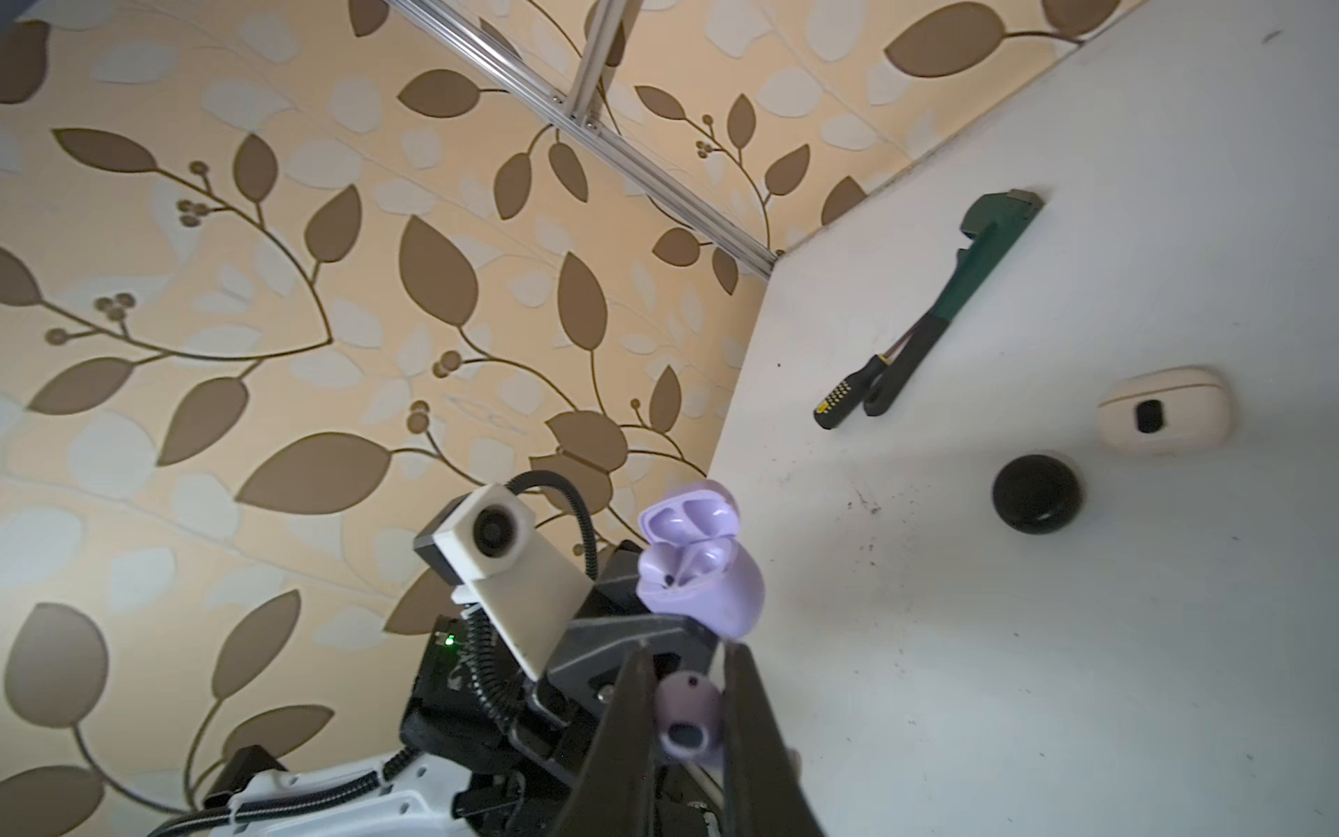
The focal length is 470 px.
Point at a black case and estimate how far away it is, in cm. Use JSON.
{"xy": [1036, 492], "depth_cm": 30.0}
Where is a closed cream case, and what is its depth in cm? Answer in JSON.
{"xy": [1163, 418], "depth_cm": 25.5}
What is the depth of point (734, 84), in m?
0.65
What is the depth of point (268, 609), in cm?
54.2
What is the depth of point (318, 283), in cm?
60.7
